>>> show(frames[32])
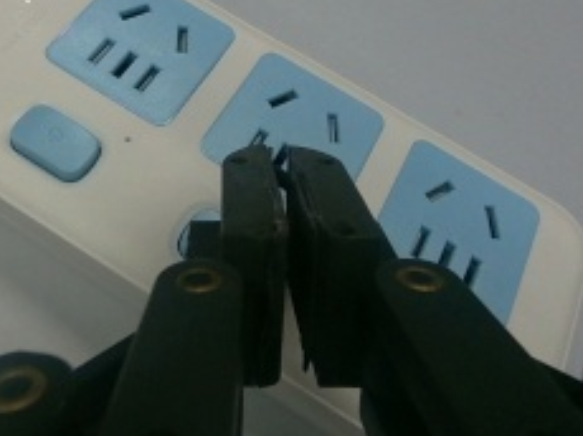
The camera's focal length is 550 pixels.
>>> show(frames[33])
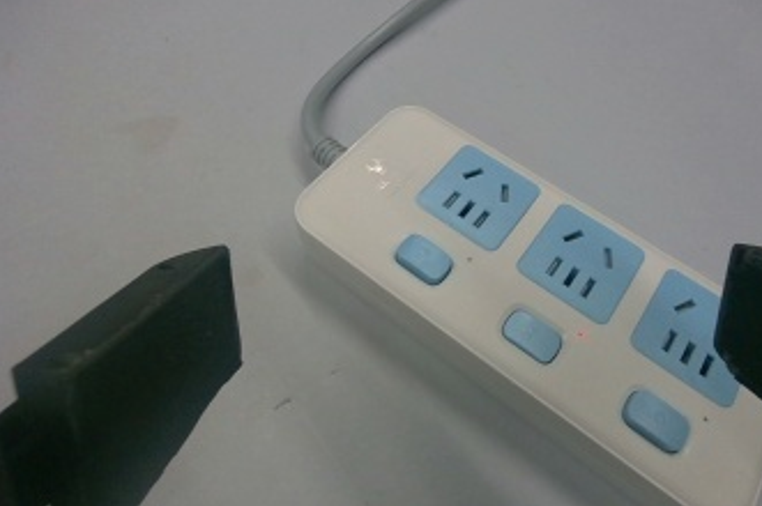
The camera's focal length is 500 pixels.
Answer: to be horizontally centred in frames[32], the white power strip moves right.
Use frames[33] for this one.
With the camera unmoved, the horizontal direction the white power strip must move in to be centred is left.
